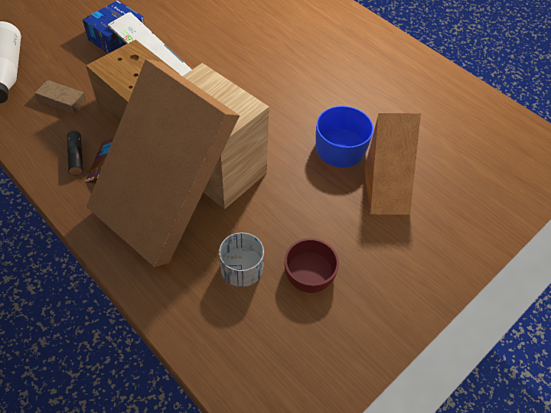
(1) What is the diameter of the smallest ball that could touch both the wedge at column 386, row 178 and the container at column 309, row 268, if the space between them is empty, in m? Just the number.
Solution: 0.09
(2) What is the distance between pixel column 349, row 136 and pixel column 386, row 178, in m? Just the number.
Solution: 0.11
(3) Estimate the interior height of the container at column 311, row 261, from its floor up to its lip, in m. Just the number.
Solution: 0.02
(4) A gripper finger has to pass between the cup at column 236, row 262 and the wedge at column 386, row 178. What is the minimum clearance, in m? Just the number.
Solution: 0.16
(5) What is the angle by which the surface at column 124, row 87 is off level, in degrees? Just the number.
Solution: 0
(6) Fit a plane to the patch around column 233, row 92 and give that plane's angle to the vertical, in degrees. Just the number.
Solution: 90
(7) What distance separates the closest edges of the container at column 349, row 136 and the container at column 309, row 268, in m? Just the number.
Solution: 0.13
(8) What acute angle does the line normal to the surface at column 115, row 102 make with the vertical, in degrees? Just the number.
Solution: 90
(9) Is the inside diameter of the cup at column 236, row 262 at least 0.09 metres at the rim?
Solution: no
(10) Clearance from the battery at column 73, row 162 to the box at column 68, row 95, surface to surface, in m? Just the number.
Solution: 0.05
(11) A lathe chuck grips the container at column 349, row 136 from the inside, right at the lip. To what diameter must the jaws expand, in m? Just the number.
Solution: 0.07
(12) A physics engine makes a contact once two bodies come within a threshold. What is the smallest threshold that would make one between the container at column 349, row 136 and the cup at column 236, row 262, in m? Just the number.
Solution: 0.17
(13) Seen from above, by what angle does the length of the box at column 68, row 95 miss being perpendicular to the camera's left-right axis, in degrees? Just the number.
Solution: 70
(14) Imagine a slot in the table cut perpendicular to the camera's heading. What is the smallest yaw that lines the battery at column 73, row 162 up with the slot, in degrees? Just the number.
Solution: 76
